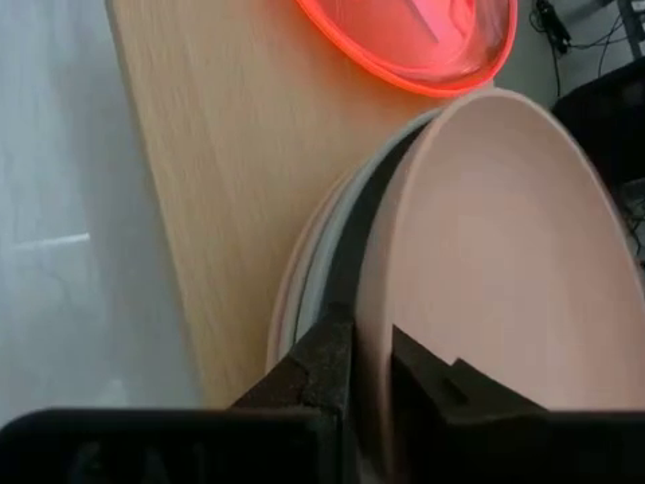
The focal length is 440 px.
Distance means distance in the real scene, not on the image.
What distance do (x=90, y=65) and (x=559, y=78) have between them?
2.475 m

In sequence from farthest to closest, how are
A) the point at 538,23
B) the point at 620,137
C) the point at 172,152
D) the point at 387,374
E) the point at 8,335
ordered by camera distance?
the point at 538,23, the point at 620,137, the point at 8,335, the point at 172,152, the point at 387,374

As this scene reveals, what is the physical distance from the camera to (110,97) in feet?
0.912

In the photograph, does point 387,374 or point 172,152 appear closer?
point 387,374

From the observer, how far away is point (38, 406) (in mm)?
231

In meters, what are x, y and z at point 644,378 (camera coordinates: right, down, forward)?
(0.130, 0.055, 0.177)

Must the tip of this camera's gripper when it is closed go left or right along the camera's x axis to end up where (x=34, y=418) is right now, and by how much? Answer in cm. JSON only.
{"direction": "left", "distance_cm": 3.3}

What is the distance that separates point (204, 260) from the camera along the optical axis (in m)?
0.145

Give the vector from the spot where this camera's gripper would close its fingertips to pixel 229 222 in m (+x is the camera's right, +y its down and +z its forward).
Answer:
(-0.041, -0.026, 0.042)

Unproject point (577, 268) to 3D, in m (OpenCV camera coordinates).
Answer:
(0.105, 0.011, 0.181)

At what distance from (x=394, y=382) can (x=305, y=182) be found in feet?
0.335

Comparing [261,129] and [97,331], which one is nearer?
[261,129]

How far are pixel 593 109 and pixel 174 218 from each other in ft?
7.823

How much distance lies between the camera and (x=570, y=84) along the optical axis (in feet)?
7.447

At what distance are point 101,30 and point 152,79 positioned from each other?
0.183m

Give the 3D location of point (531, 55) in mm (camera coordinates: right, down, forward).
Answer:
(1022, -911, 2155)

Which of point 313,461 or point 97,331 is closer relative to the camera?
point 313,461

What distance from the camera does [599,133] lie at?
202.9 centimetres

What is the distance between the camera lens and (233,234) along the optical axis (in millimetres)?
151

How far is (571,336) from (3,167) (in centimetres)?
29.9

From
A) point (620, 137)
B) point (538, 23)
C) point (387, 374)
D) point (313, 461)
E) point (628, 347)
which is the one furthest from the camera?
point (538, 23)

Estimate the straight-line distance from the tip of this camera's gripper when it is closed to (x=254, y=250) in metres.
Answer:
0.057

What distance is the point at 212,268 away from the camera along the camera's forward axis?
0.146m

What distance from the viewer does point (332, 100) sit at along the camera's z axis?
0.182m

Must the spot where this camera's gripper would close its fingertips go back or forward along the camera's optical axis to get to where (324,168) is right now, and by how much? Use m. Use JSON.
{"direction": "forward", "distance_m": 0.065}

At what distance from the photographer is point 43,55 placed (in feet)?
0.858

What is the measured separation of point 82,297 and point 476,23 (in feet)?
0.856
